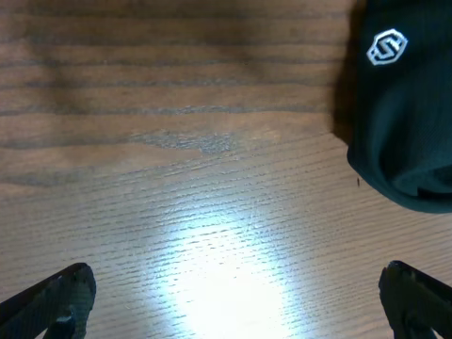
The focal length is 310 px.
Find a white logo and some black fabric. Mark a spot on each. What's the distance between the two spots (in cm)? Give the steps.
White logo: at (390, 43), depth ≈ 15.6 cm
Black fabric: at (442, 152), depth ≈ 14.7 cm
Offset across the image ≈ 6.0 cm
Depth offset = 15.6 - 14.7 = 0.9 cm
Straight-line distance = √(offset across the image² + depth offset²) = √(6.0² + 0.9²) = 6.1 cm
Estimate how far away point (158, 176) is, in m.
0.166
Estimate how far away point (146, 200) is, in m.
0.168
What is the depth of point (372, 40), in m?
0.162
